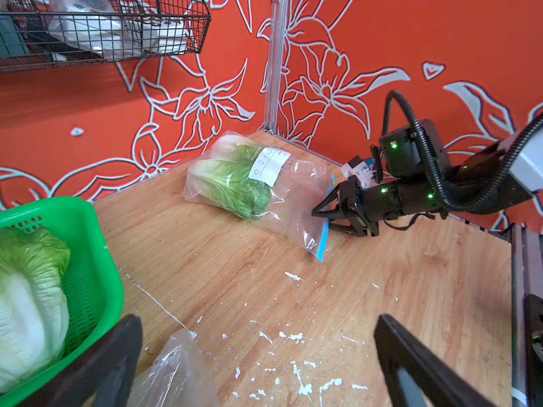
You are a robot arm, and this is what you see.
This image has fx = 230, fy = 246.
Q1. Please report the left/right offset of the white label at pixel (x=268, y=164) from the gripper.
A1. 1.3 centimeters to the right

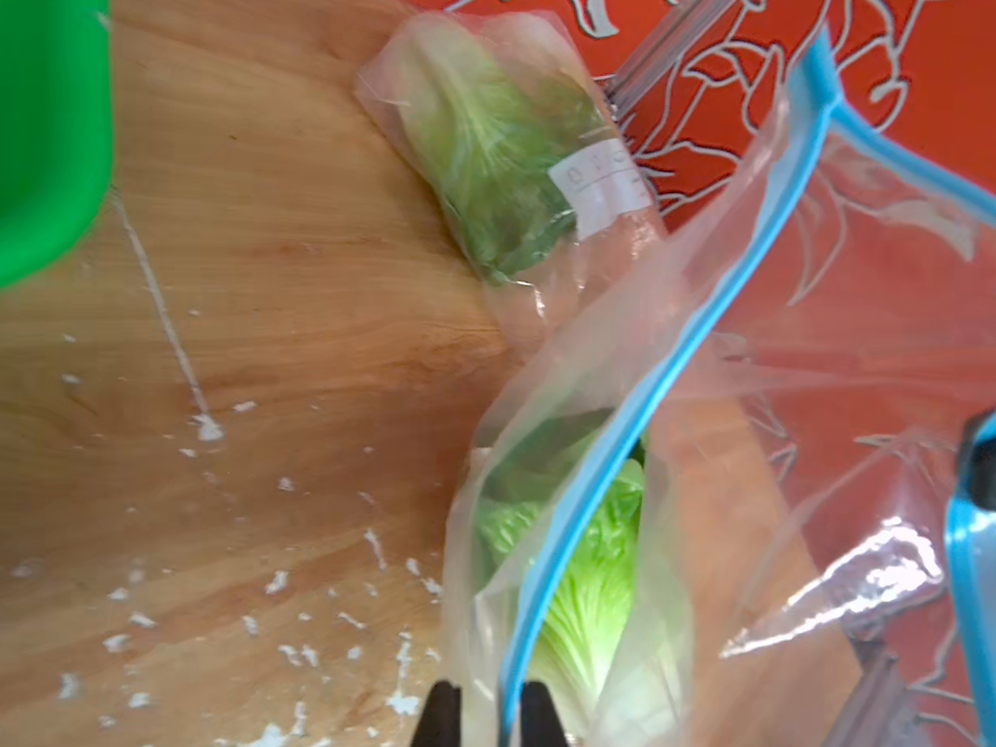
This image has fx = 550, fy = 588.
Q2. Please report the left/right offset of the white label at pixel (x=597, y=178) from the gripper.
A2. 7.1 centimeters to the right

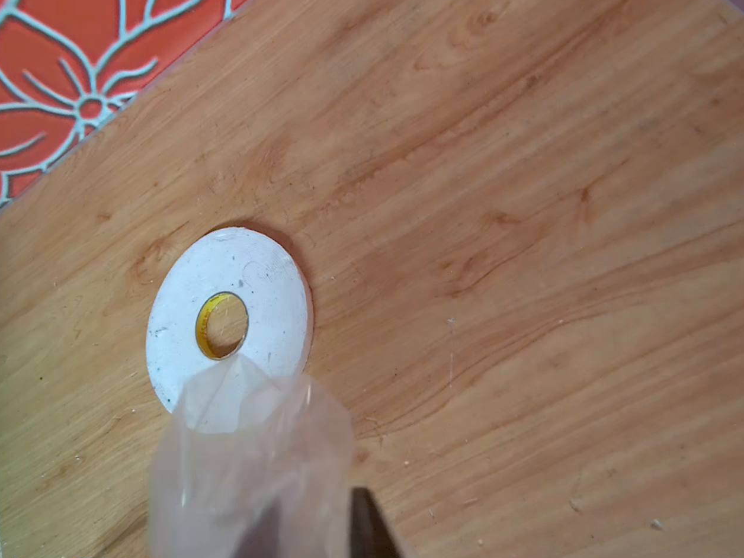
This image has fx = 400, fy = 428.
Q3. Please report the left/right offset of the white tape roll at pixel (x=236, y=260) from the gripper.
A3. 5.6 centimeters to the left

